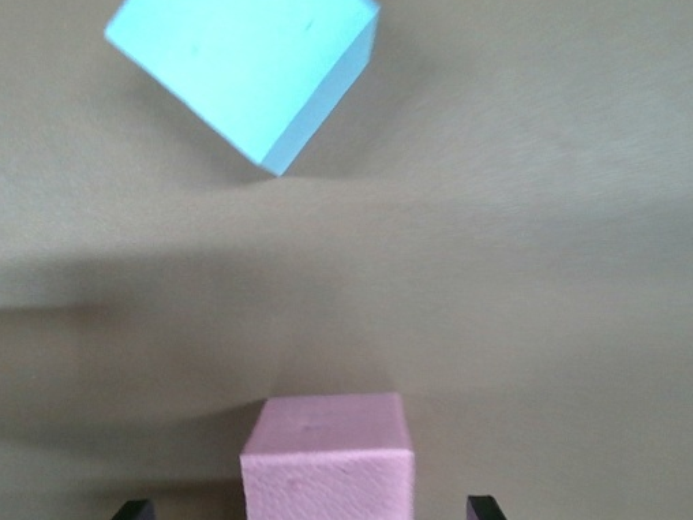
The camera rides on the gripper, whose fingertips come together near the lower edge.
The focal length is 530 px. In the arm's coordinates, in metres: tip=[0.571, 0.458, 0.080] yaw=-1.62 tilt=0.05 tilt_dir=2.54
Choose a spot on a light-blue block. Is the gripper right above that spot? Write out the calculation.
Light-blue block: at (259, 59)
Spot straight below the gripper: (315, 487)
Error right in the picture ≈ -0.014 m
Error up in the picture ≈ 0.136 m
Picture right, in the arm's axes = (cos(yaw), sin(yaw)) = (cos(-1.62), sin(-1.62)) = (-0.049, -0.999)
Picture up, in the arm's axes = (-sin(yaw), cos(yaw)) = (0.999, -0.049)
Move = error right × picture right + error up × picture up = -0.014 × (-0.049, -0.999) + 0.136 × (0.999, -0.049) = (0.137, 0.007) m
Target = tip + move = (0.571, 0.458) + (0.137, 0.007) = (0.708, 0.465) m
Length of the move = √(0.137² + 0.007²) = 0.137 m
Lined up (within 0.02 m)? 0.137 ≥ 0.02, so no
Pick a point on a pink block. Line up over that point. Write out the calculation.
Pink block: at (326, 461)
Spot straight below the gripper: (315, 487)
Error right in the picture ≈ 0.005 m
Error up in the picture ≈ 0.008 m
Picture right, in the arm's axes = (cos(yaw), sin(yaw)) = (cos(-1.62), sin(-1.62)) = (-0.049, -0.999)
Picture up, in the arm's axes = (-sin(yaw), cos(yaw)) = (0.999, -0.049)
Move = error right × picture right + error up × picture up = 0.005 × (-0.049, -0.999) + 0.008 × (0.999, -0.049) = (0.008, -0.005) m
Target = tip + move = (0.571, 0.458) + (0.008, -0.005) = (0.579, 0.453) m
Length of the move = √(0.008² + (-0.005)²) = 0.009 m
Lined up before the move (within 0.02 m)? 0.009 < 0.02, so yes
